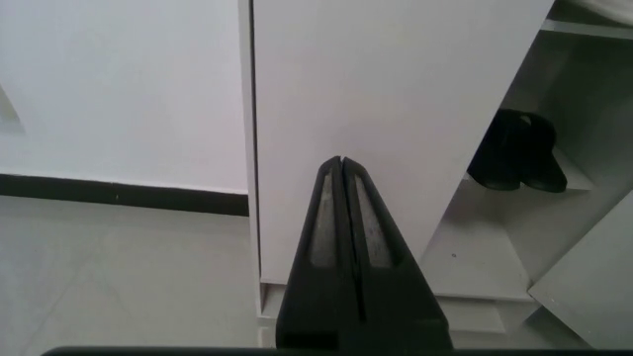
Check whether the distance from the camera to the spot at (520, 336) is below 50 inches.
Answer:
Yes
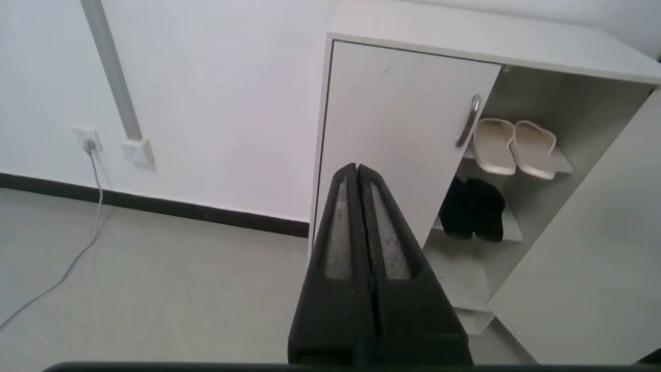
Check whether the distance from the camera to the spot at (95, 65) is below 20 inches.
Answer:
No
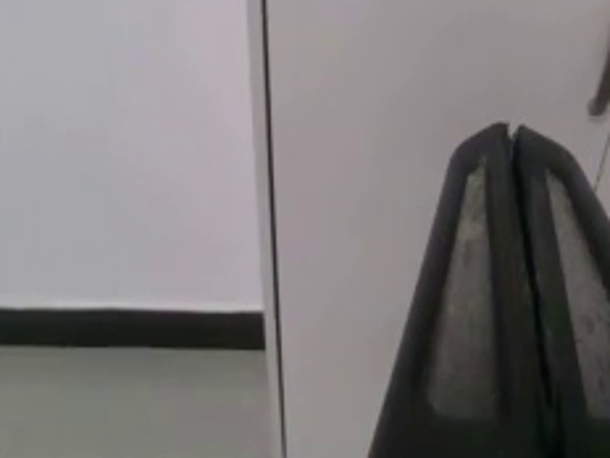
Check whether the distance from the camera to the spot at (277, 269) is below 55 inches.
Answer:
Yes
